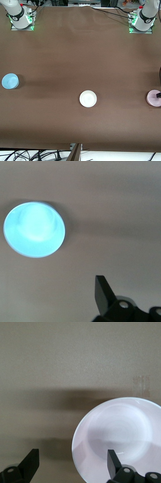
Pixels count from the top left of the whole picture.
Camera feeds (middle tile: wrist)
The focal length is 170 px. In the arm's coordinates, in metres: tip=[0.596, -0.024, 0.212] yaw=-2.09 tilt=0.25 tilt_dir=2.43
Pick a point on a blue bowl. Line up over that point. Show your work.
Blue bowl: at (34, 228)
Spot straight below the gripper: (54, 214)
Offset right in the image: about -0.048 m
Offset up in the image: about -0.048 m
Image right, in the arm's axes = (cos(yaw), sin(yaw)) = (cos(-2.09), sin(-2.09)) = (-0.496, -0.868)
Image up, in the arm's axes = (-sin(yaw), cos(yaw)) = (0.868, -0.496)
Move = offset right * image right + offset up * image up = -0.048 * (-0.496, -0.868) + (-0.048) * (0.868, -0.496) = (-0.018, 0.065) m
New position = tip + move = (0.596, -0.024) + (-0.018, 0.065) = (0.578, 0.041) m
Distance to move = sqrt((-0.018)^2 + 0.065^2) = 0.067 m
Already lined up (within 0.02 m)? 0.067 >= 0.02, so no
